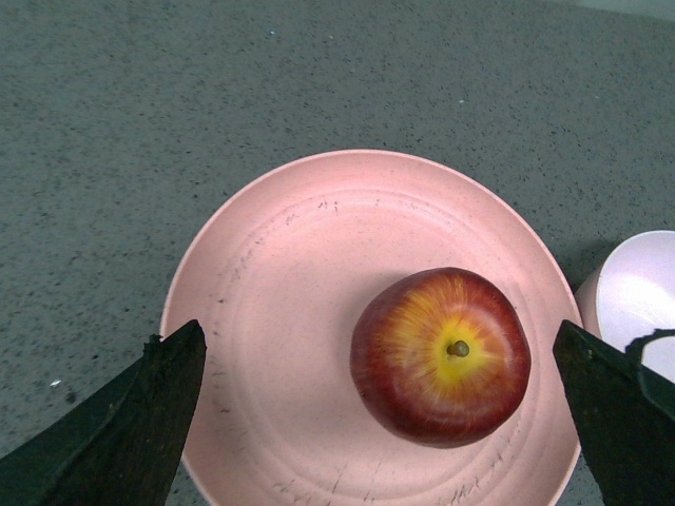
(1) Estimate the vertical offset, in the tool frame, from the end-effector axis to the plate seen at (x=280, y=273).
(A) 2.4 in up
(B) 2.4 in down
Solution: (B)
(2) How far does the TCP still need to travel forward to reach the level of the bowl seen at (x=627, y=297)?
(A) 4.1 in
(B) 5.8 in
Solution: (B)
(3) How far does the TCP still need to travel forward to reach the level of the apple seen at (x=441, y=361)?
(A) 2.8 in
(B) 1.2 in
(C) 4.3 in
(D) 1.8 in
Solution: (D)
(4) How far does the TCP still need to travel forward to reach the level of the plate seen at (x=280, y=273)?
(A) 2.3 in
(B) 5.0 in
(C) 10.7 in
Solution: (B)
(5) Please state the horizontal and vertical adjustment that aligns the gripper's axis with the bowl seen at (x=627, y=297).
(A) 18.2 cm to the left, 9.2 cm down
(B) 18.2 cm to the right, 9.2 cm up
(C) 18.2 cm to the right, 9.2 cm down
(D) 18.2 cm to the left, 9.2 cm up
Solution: (C)
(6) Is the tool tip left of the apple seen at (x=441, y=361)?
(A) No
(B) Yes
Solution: (B)
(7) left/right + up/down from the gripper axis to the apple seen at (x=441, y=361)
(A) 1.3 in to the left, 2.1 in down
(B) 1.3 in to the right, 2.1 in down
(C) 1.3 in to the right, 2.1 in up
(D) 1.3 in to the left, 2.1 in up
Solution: (B)
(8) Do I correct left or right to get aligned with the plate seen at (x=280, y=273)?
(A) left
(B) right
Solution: (A)
